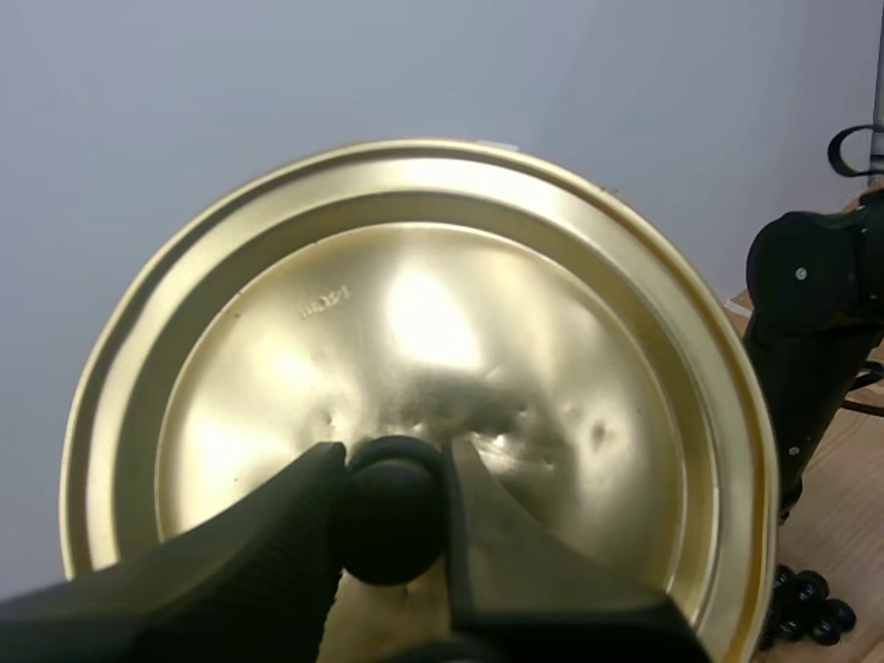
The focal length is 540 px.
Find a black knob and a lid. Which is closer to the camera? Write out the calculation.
Black knob: at (833, 608), depth ≈ 35.8 cm
Lid: at (434, 290), depth ≈ 14.1 cm
Depths: 14.1 < 35.8
Closer to the camera: lid
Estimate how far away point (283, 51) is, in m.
0.313
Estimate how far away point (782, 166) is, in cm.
57.8
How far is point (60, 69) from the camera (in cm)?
26.9
